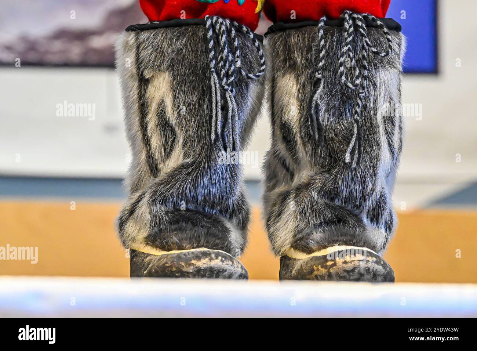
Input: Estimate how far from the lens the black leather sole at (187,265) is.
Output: 85.9 cm.
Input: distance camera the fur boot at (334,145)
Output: 94.4 cm.
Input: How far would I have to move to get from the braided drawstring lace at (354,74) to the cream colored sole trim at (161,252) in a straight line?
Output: 31.6 cm.
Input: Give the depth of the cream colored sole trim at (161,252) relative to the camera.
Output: 89.7 cm.
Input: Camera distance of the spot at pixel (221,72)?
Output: 92.3 cm.
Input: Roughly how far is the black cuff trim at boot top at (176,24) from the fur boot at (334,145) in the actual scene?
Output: 24.0 cm.
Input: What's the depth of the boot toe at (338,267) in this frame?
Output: 88.0 cm.
